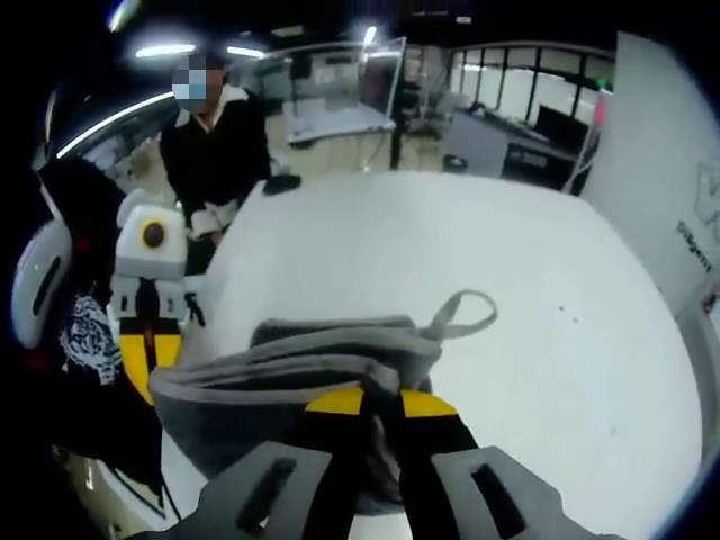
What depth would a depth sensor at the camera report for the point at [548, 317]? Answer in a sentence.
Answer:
Along the camera's viewing axis, the point at [548, 317] is 30.4 cm out.
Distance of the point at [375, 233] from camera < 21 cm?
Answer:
No
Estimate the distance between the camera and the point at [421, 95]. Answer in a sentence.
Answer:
From the viewpoint of this photo, the point at [421, 95] is 336.1 cm away.
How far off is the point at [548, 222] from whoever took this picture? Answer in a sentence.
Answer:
Measured from the camera, the point at [548, 222] is 49.8 cm away.
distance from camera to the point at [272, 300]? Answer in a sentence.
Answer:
Along the camera's viewing axis, the point at [272, 300] is 31.3 cm out.
